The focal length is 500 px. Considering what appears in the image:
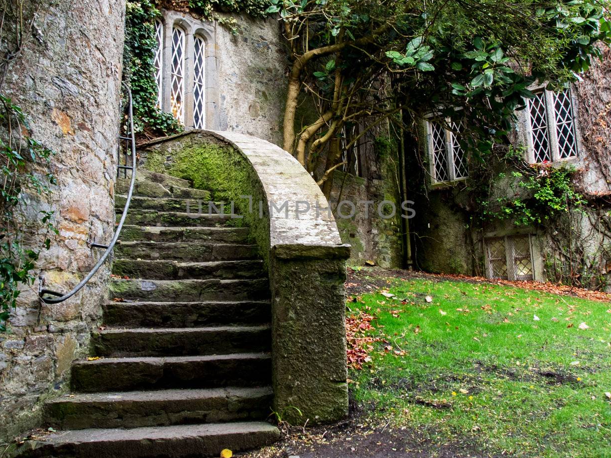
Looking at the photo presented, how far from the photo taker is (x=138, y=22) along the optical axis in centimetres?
752

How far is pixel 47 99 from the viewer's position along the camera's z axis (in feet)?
10.8

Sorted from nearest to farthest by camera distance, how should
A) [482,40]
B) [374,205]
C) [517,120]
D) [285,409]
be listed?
[285,409], [482,40], [517,120], [374,205]

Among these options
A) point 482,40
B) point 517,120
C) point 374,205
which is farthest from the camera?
point 374,205

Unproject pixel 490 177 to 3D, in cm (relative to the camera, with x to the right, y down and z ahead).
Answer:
(355, -99, 954)

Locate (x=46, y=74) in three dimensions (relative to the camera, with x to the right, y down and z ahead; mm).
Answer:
(-1766, -1053, 3310)

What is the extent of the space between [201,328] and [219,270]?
80cm

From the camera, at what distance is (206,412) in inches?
130

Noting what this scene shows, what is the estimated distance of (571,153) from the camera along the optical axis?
872 cm

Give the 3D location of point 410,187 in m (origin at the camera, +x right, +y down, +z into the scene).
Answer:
(2.28, -0.91, 10.78)

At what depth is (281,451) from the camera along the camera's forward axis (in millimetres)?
3058

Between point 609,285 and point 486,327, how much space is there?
416 cm

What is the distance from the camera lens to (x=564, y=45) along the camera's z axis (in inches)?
169

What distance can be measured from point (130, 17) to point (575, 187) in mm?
7847

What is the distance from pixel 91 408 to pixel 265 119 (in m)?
6.43

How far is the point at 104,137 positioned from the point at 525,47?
10.6ft

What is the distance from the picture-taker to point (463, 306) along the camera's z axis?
628 cm

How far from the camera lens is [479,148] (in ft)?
25.0

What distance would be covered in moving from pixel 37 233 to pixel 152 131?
4.77 metres

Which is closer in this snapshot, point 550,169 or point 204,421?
point 204,421

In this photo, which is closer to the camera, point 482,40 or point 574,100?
point 482,40

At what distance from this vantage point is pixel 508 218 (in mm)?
9427
